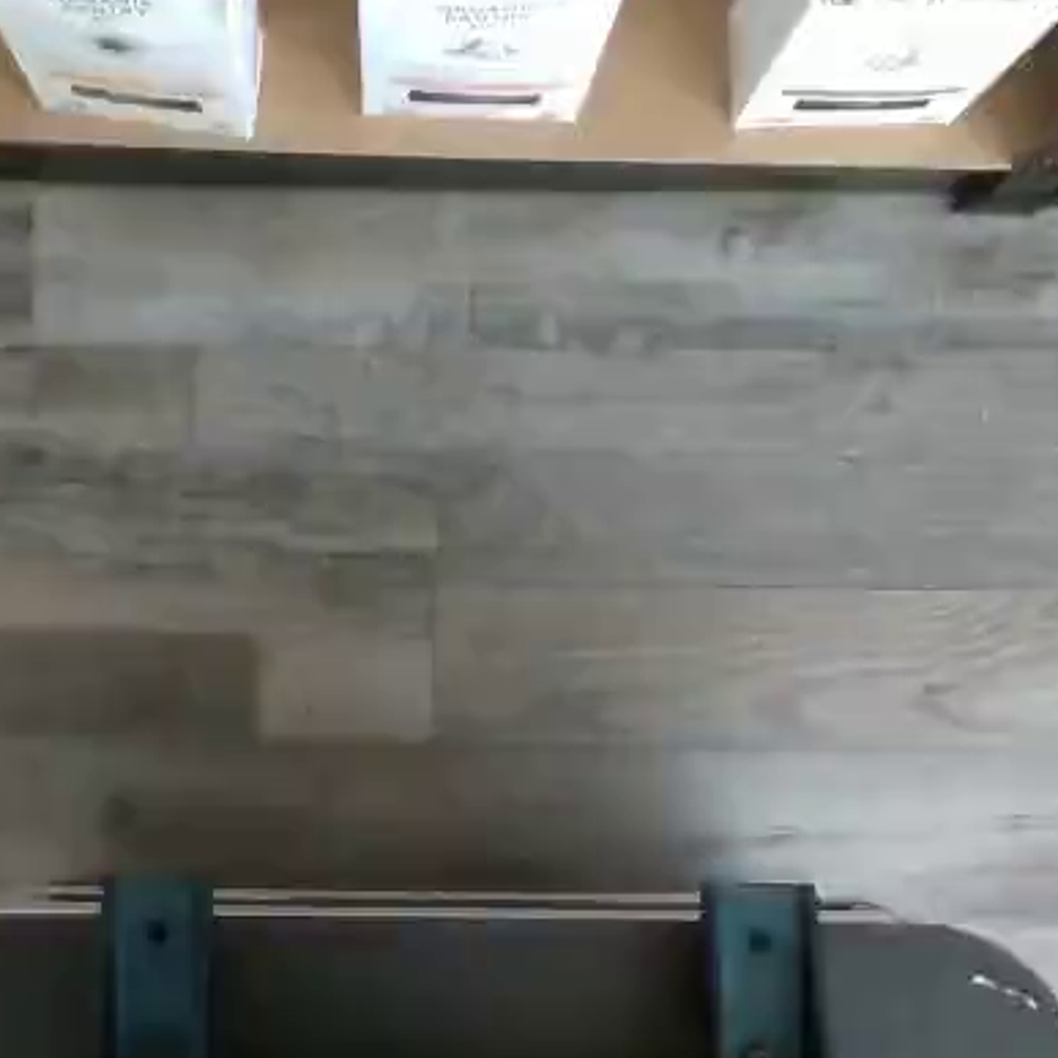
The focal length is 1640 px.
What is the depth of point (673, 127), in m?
0.921
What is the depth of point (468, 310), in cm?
99.1
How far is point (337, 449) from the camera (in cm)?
99.1
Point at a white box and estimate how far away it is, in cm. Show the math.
Location: (824, 53)
Edges: (731, 56), (1021, 56)
Span in the image = 1021 - 731 = 290 px
Real span ~ 14.4 cm
Distance from the camera = focal length * real span / span in the image = 1640 * 14.4 / 290 = 81.4 cm
